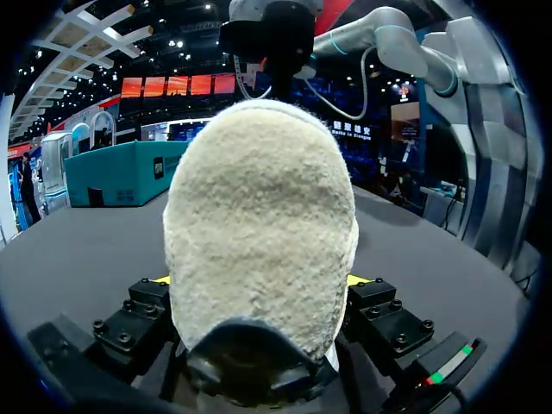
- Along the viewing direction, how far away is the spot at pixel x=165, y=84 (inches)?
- Roughly 145.2 in.
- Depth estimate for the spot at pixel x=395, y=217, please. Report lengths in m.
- 0.301 m.
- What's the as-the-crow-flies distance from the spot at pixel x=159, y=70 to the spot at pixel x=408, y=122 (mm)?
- Around 6185 mm.
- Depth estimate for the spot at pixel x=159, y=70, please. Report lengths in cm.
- Roughly 341.0 cm from the viewpoint.
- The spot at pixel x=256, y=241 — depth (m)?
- The spot at pixel x=256, y=241 sits about 0.052 m away.
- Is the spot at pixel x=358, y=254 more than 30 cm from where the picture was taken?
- nope
